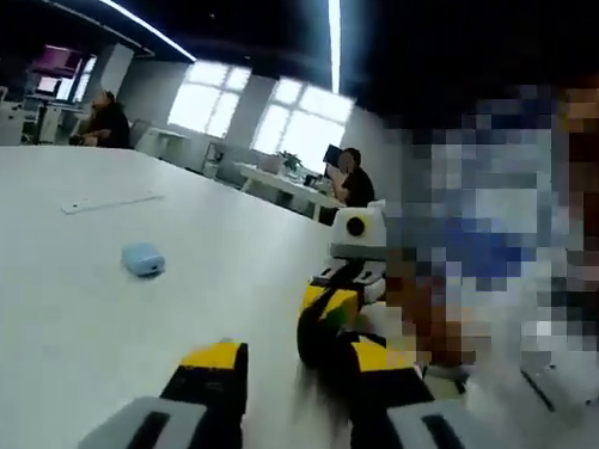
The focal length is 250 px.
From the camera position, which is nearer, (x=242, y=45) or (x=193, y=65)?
(x=242, y=45)

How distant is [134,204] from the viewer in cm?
44.3

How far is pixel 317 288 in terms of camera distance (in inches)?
10.19

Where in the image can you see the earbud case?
[142, 258]

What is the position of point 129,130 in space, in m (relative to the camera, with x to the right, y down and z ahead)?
(-1.695, -0.942, 1.982)

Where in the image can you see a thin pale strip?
(110, 204)

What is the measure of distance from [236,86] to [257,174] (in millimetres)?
2954

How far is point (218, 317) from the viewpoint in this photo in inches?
10.17

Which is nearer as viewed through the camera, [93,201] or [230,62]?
[93,201]

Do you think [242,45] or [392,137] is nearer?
[242,45]

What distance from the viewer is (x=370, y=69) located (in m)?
3.071

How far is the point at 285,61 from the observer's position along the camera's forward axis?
3.553m

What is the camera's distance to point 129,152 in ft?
3.036

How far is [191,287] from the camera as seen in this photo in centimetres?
28.9

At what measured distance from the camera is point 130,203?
438 mm

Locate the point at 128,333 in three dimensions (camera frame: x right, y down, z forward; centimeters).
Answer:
(-15.4, 9.9, 17.4)

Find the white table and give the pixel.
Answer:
(38, 281)

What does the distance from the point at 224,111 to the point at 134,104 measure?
7.555 ft

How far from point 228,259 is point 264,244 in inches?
5.57

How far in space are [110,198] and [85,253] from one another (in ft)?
0.761
